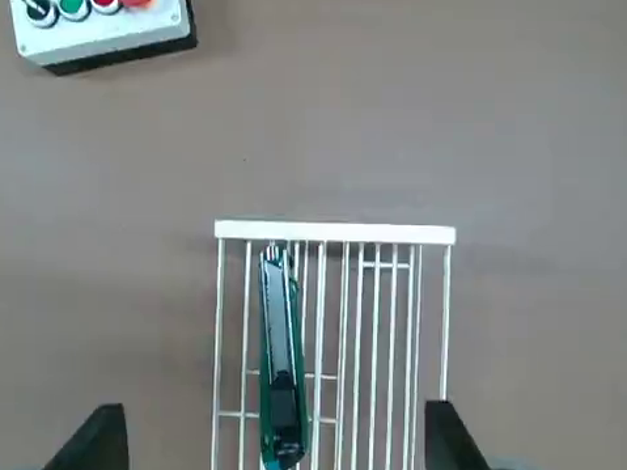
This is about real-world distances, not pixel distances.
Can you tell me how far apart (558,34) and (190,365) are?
0.535 metres

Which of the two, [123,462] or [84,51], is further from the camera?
[84,51]

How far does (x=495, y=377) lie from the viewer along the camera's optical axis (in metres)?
0.539

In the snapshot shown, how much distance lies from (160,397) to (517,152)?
1.537 feet

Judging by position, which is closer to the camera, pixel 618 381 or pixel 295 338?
pixel 295 338

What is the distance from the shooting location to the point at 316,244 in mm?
546

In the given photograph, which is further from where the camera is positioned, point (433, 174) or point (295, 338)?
point (433, 174)

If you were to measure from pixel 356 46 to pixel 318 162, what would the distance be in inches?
5.27

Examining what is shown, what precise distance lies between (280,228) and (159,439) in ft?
1.054

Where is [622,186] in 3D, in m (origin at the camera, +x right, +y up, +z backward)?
(0.327, 0.051, -0.535)

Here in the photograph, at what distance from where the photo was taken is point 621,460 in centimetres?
53.3

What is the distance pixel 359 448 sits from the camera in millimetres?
544

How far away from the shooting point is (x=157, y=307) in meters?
0.555

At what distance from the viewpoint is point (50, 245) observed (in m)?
0.560

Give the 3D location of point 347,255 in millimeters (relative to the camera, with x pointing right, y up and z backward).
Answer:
(36, -22, -534)

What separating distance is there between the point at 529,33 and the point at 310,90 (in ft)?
0.797

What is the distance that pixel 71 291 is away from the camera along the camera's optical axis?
22.00 inches

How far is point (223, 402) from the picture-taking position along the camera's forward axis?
551mm

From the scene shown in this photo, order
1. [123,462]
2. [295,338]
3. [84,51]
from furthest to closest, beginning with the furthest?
1. [84,51]
2. [295,338]
3. [123,462]

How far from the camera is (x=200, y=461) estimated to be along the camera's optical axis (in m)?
0.551

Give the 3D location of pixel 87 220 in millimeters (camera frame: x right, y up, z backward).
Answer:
(-252, 16, -559)

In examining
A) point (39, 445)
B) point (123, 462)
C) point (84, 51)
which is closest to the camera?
point (123, 462)

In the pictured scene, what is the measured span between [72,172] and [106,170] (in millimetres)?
39
